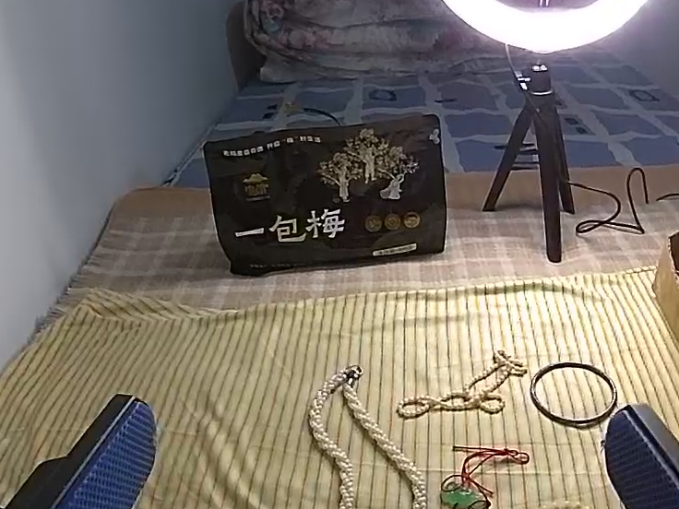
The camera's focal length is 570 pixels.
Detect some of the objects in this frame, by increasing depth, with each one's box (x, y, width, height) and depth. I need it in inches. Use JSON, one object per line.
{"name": "white pearl necklace", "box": [396, 350, 132, 70], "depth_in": 16.7}
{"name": "black snack bag", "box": [204, 114, 243, 161], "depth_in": 22.5}

